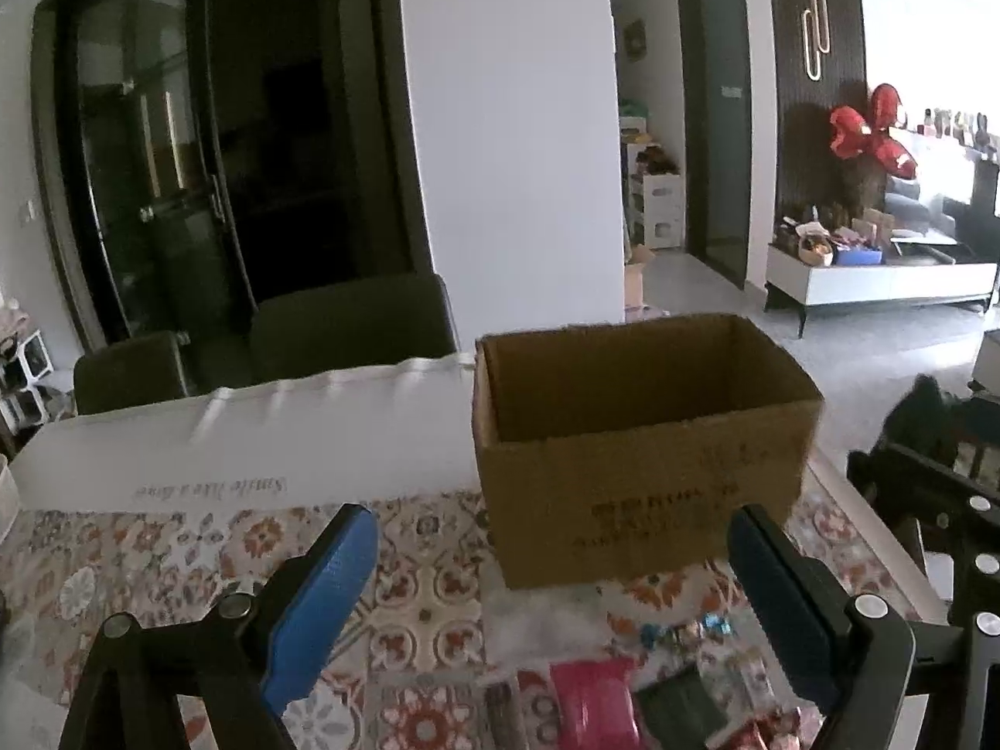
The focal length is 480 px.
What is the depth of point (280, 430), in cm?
56.1
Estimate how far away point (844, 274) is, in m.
2.022
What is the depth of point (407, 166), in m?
1.222
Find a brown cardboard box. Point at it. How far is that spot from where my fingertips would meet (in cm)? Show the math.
Where the fingertips would meet: at (551, 502), depth: about 13.1 cm
Brown cardboard box: at (619, 441), depth: about 27.1 cm
Ahead = object depth - fingertip depth = 27.1 - 13.1 = 14.0 cm
Right of the fingertips: about 3.9 cm
Down from the fingertips: about 0.1 cm
Distance = sqrt(ahead^2 + right^2 + down^2) = sqrt(14.0^2 + 3.9^2 + 0.1^2) = 14.5 cm
